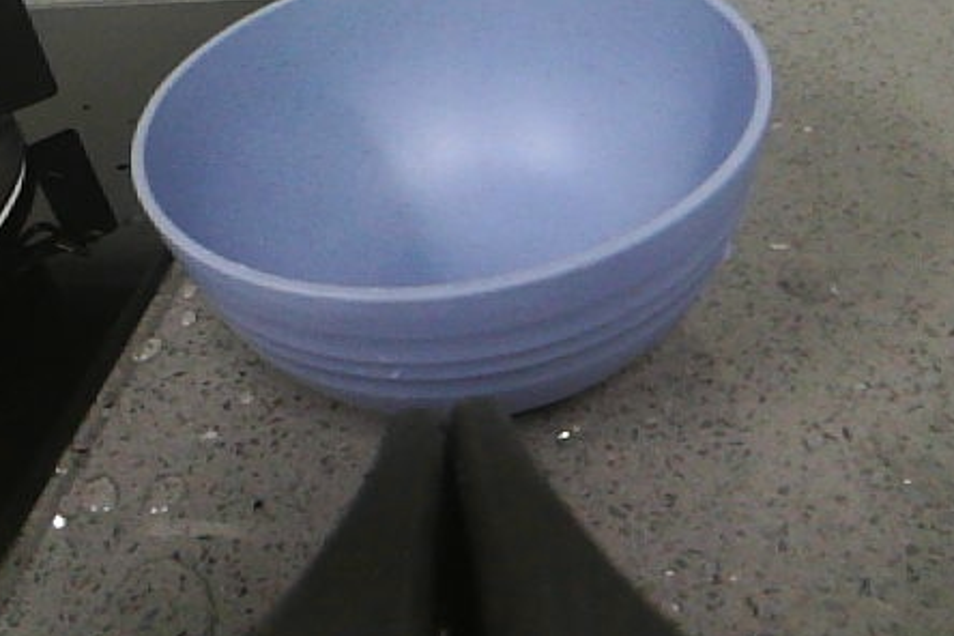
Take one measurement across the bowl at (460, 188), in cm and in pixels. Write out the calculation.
Real span ~ 13.2 cm
Edges: (131, 168), (747, 188)
Span in the image = sqrt((747 - 131)**2 + (188 - 168)**2) = 616 px
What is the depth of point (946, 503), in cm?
22.6
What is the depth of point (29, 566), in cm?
24.6
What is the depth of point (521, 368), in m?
0.201
